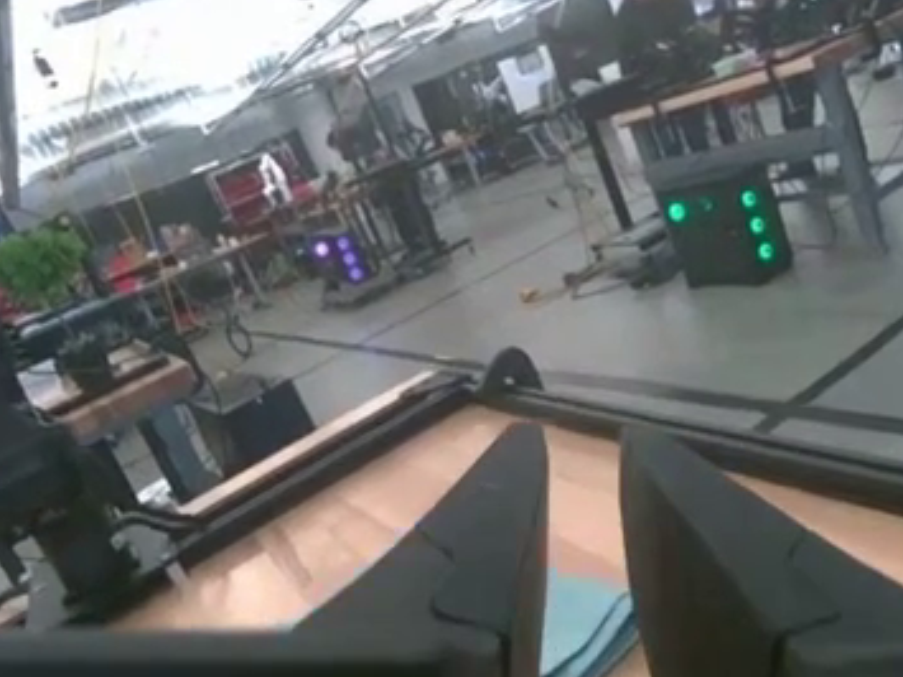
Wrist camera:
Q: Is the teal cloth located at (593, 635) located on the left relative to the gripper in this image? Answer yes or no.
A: No.
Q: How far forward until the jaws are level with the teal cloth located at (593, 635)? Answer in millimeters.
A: 217mm.
